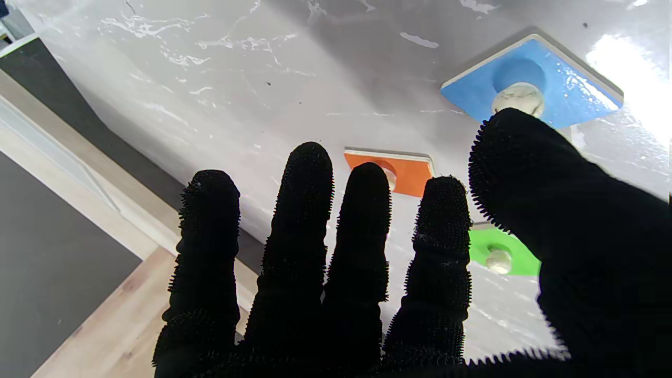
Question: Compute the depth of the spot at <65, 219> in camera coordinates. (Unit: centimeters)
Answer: 47.9 centimetres

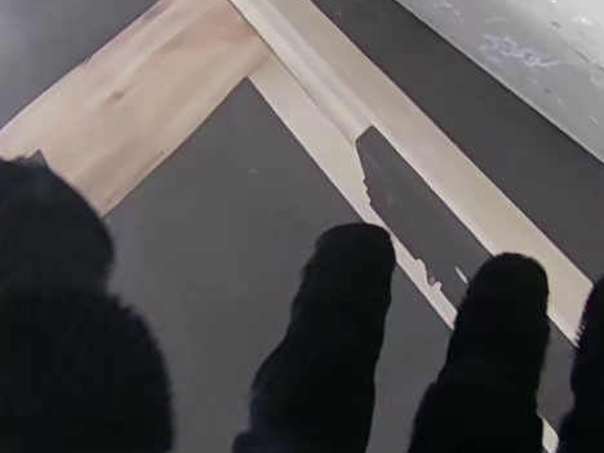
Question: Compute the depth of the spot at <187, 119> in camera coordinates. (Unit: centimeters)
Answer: 70.8 centimetres

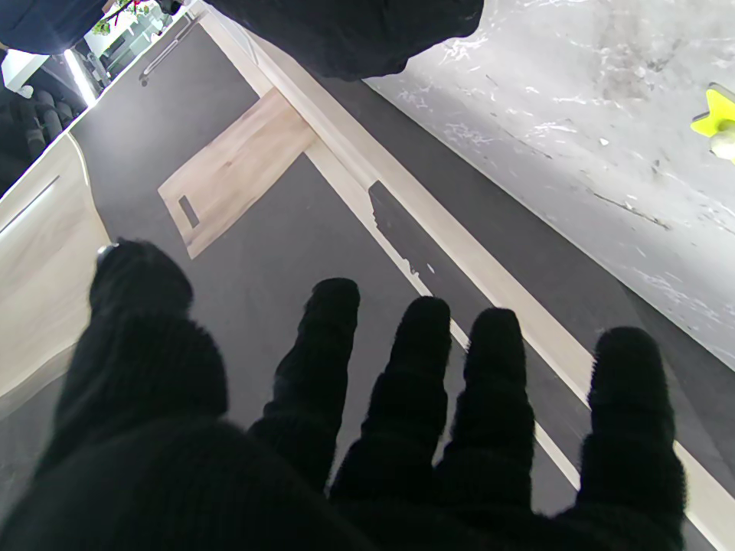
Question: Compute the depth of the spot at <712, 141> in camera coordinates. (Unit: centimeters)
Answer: 19.9 centimetres

